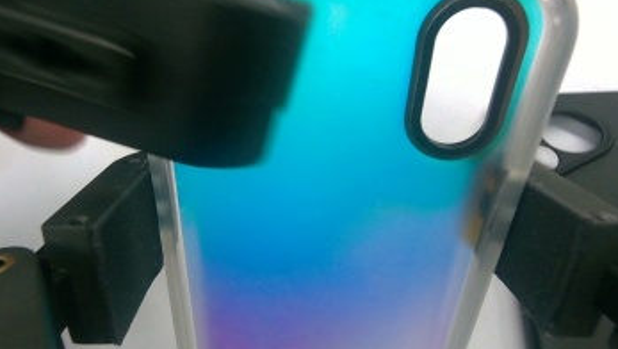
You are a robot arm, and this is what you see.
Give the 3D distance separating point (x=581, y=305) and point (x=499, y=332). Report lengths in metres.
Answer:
approx. 0.111 meters
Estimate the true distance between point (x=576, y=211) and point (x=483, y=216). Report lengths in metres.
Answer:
approx. 0.016 meters
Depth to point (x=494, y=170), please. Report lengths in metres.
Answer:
approx. 0.077 meters
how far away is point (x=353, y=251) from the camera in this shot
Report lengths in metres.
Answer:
approx. 0.086 meters
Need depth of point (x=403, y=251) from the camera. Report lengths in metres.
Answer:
approx. 0.085 meters
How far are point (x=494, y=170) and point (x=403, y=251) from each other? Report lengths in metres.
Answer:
approx. 0.025 meters
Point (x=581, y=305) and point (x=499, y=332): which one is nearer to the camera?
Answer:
point (x=581, y=305)
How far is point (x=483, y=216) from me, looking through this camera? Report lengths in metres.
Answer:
approx. 0.081 meters
